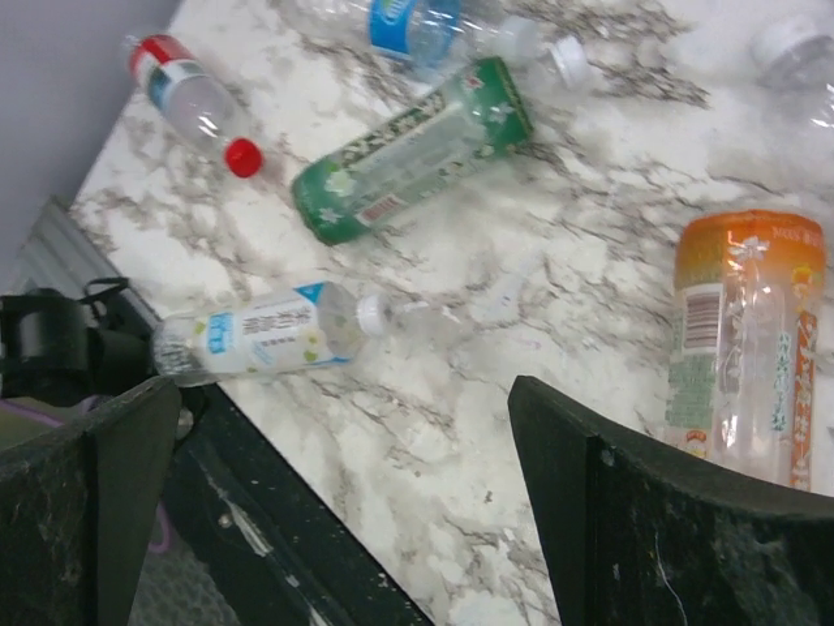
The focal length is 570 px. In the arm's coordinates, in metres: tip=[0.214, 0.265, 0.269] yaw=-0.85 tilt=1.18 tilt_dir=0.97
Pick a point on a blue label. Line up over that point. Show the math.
Blue label: at (429, 35)
Where the gripper would land: (557, 421)
Offset right in the image ≈ -0.055 m
Offset up in the image ≈ 0.276 m
Image right, in the arm's axes = (cos(yaw), sin(yaw)) = (cos(-0.85), sin(-0.85)) = (0.660, -0.751)
Image up, in the arm's axes = (-sin(yaw), cos(yaw)) = (0.751, 0.660)
Move = offset right × image right + offset up × image up = -0.055 × (0.660, -0.751) + 0.276 × (0.751, 0.660) = (0.171, 0.223) m
New position = tip + move = (0.214, 0.265) + (0.171, 0.223) = (0.385, 0.488) m
Length of the move = √(0.171² + 0.223²) = 0.281 m
Lined up before the move (within 0.02 m)? 0.281 ≥ 0.02, so no
